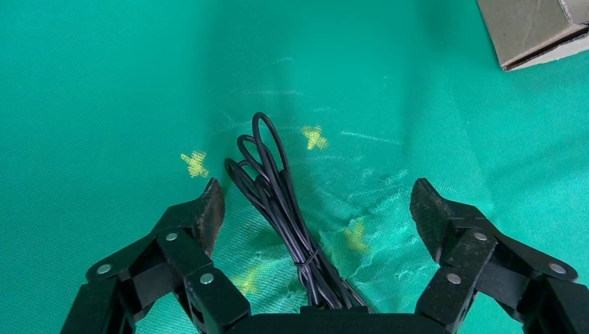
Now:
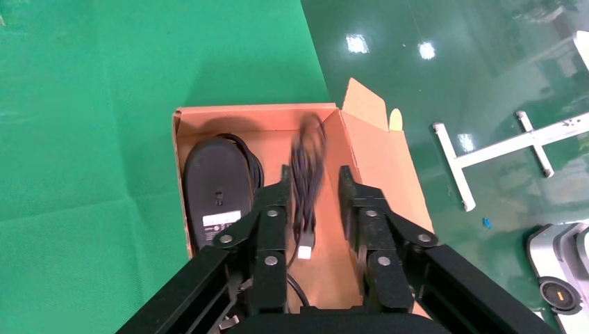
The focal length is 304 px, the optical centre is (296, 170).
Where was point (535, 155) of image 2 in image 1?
out of view
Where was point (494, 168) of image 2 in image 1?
out of view
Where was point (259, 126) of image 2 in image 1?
out of view
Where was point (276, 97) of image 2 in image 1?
out of view
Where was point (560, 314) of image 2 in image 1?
out of view
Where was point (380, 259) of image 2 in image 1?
on the gripper
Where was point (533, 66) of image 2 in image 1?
out of view
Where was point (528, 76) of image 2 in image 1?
out of view
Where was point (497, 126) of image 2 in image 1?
out of view
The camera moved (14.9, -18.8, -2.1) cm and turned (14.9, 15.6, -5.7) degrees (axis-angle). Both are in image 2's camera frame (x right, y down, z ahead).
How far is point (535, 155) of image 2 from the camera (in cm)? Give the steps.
Same point in image 1: out of view, so can't triangulate
Depth by eye: about 209.9 cm
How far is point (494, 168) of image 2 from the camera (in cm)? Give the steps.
Same point in image 1: out of view, so can't triangulate
Depth by eye: about 179.3 cm
